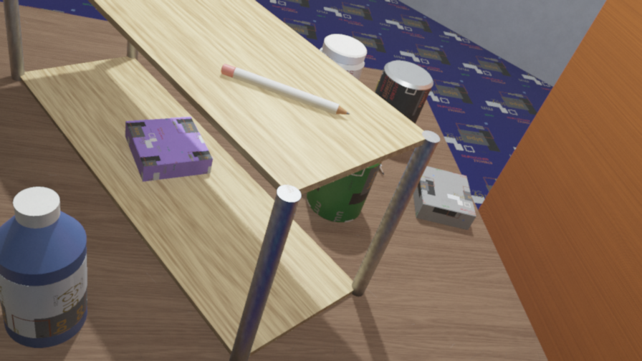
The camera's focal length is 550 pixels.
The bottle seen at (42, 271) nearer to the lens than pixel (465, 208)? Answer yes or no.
Yes
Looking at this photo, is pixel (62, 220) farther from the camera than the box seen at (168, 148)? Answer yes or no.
No
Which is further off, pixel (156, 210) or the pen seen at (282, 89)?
Pixel (156, 210)
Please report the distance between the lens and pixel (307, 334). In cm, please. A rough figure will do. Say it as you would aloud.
Fifty-five centimetres
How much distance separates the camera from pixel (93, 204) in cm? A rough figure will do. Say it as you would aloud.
Sixty centimetres
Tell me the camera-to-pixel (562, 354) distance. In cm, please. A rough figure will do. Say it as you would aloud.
Ninety-nine centimetres
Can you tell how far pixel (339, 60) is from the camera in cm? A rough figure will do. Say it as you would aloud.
Seventy-two centimetres
